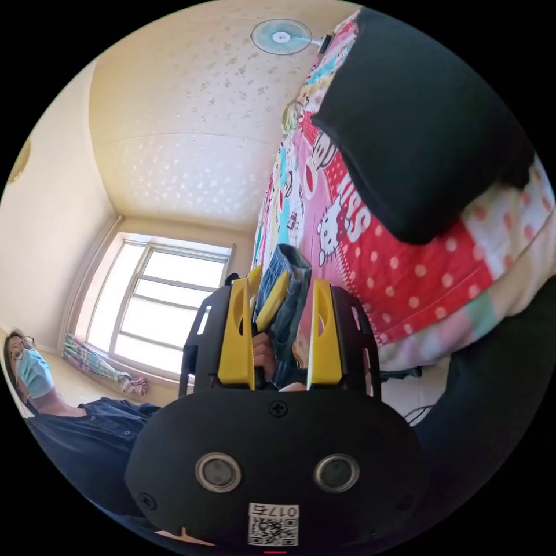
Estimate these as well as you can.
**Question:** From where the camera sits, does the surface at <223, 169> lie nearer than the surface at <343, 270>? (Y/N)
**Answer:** N

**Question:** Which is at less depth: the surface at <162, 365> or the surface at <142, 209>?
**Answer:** It looks like the surface at <162, 365> is nearer.

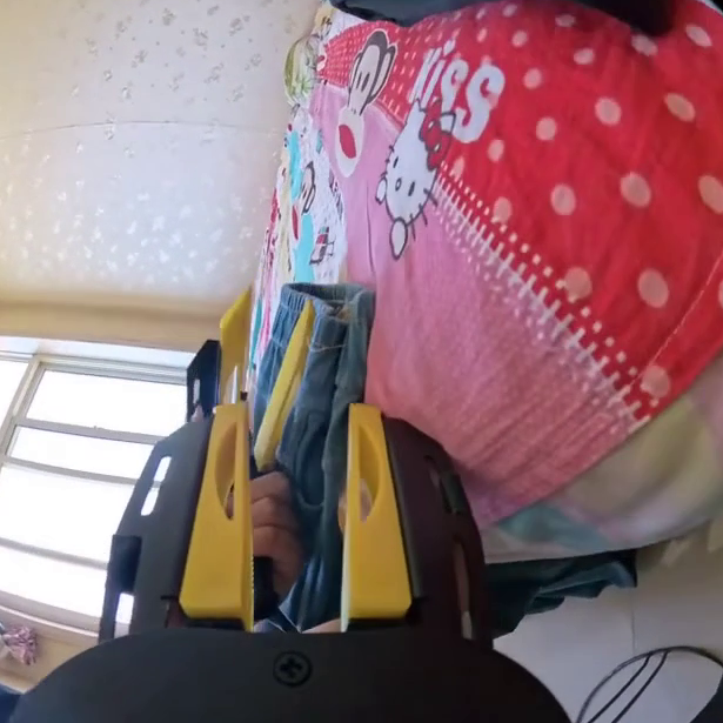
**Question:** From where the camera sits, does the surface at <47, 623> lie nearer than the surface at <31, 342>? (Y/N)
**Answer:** Y

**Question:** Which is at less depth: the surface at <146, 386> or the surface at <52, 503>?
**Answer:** It looks like the surface at <52, 503> is nearer.

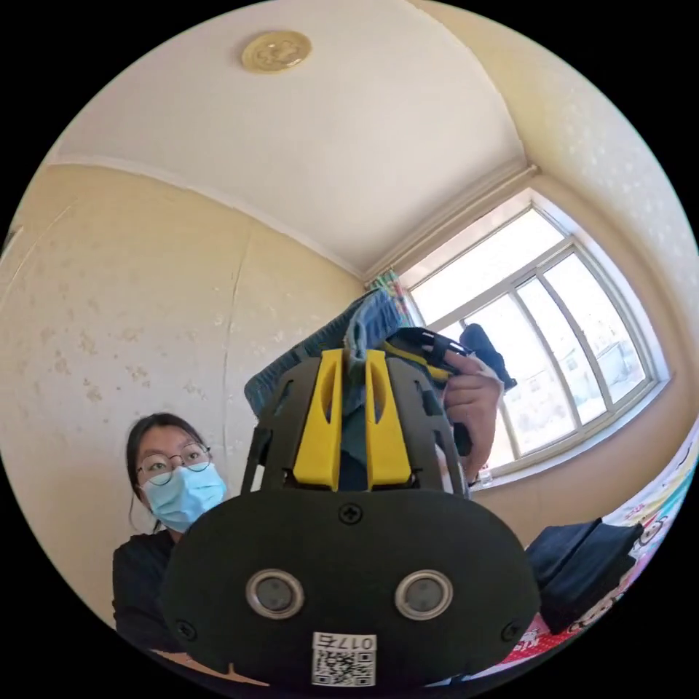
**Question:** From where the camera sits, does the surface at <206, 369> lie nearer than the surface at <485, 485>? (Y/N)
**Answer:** Y

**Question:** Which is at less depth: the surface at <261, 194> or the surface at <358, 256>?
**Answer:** It looks like the surface at <261, 194> is nearer.

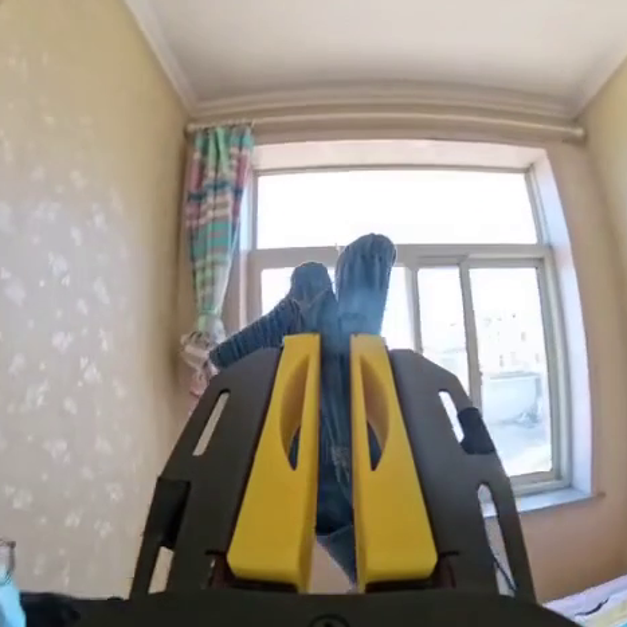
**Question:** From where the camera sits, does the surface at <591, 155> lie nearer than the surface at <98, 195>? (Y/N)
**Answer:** N

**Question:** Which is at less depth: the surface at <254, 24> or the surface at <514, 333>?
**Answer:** It looks like the surface at <254, 24> is nearer.

